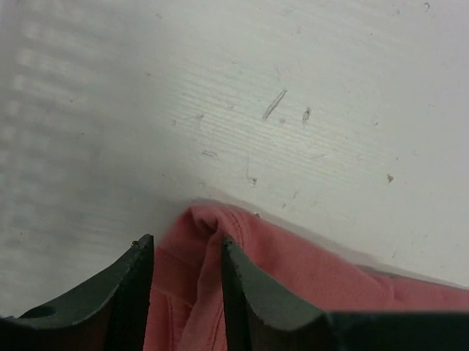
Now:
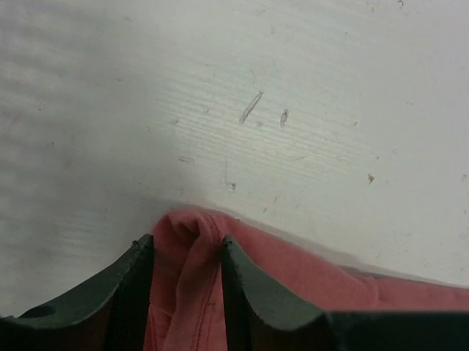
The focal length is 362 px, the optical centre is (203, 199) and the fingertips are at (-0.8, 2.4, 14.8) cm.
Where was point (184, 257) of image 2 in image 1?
[204, 251]
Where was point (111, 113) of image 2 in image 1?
[139, 106]
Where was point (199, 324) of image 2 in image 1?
[218, 316]
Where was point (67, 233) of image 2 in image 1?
[93, 220]
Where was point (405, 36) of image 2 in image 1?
[430, 38]
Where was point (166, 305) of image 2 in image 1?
[187, 295]
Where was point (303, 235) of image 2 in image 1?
[321, 232]
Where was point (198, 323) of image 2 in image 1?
[217, 315]
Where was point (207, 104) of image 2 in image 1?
[232, 100]
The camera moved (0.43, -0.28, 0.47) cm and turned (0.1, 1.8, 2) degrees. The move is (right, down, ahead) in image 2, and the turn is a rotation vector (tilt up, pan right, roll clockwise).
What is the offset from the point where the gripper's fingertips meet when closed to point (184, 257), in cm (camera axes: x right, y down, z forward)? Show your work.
Same point in image 1: (204, 251)
Lens distortion: small
Corrected for the turn = (204, 251) rotated by (-0.1, -1.8, -2) degrees = (194, 252)
Parallax in x = 194 − 184 = 10 px
Pixels from centre = 194 − 203 = -9 px
Depth = (focal length × move right − pixels from centre × move ahead) / parallax = (362 × 0.43 − (-9) × 0.47) / 10 = (155.66 − (-4.23)) / 10 = 159.89 / 10 = 16.0 cm
Right of the camera = (x − centre x) × depth / focal length = (184 − 203) × 16.0 / 362 = -0.8 cm
Down from the camera = (y − centre y) × depth / focal length = (257 − 199) × 16.0 / 362 = 2.6 cm
Offset = (right, down, depth) − fingertips = (-0.8, 2.6, 16.0) − (-0.8, 2.4, 14.8) = (0.0, 0.2, 1.2) cm
Would the fingertips close on that exact spot? maybe
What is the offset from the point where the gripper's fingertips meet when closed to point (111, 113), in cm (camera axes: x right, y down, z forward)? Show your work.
Same point in image 1: (139, 106)
Lens distortion: small
Corrected for the turn = (139, 106) rotated by (-0.1, -1.8, -2) degrees = (124, 109)
Parallax in x = 124 − 111 = 13 px
Pixels from centre = 124 − 203 = -79 px
Depth = (focal length × move right − pixels from centre × move ahead) / parallax = (362 × 0.43 − (-79) × 0.47) / 13 = (155.66 − (-37.13)) / 13 = 192.79 / 13 = 14.8 cm
Right of the camera = (x − centre x) × depth / focal length = (111 − 203) × 14.8 / 362 = -3.8 cm
Down from the camera = (y − centre y) × depth / focal length = (113 − 199) × 14.8 / 362 = -3.5 cm
Offset = (right, down, depth) − fingertips = (-3.8, -3.5, 14.8) − (-0.8, 2.4, 14.8) = (-3.0, -5.9, 0.0) cm
Would the fingertips close on that exact spot? no
